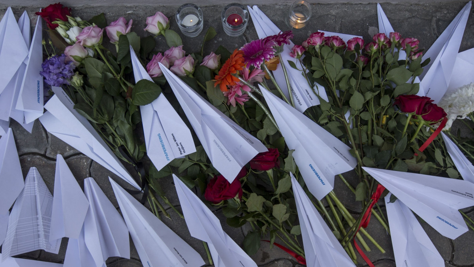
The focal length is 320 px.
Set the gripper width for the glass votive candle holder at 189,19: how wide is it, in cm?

6.0 cm

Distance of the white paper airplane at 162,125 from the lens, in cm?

67.0 cm

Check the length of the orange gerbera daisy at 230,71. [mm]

83 mm

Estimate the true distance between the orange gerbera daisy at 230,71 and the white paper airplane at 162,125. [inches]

7.4 in

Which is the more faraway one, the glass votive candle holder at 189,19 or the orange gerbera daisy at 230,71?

the glass votive candle holder

